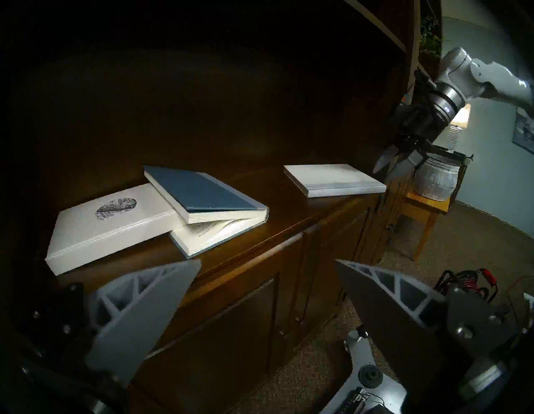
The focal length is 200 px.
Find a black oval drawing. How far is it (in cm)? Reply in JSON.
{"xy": [117, 206], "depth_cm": 33.3}
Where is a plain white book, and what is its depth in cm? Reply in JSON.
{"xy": [102, 226], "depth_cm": 28.1}
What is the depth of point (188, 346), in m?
0.278
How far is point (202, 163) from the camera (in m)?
0.512
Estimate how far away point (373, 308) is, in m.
0.077
